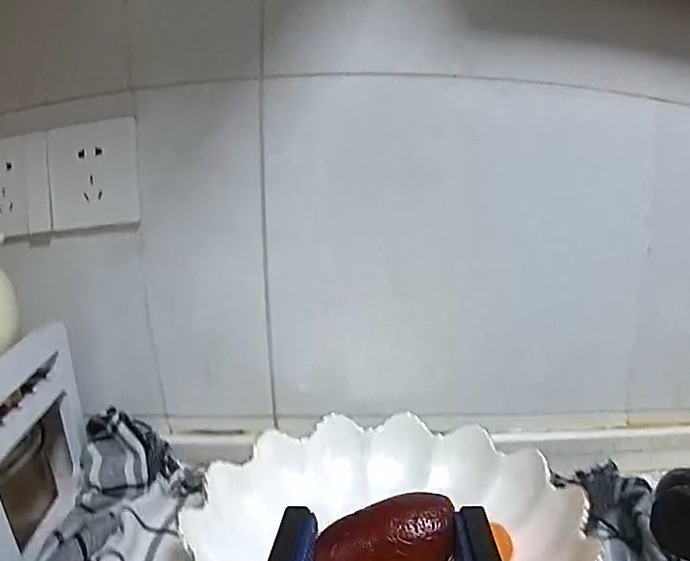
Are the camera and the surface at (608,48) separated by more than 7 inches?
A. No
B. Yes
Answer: B
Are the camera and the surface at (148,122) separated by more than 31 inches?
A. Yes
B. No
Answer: B
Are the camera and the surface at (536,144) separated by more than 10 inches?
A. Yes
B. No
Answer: A
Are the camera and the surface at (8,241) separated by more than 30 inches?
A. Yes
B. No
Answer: B
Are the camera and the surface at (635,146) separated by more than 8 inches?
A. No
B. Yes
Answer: B
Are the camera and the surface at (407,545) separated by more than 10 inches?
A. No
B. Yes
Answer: A
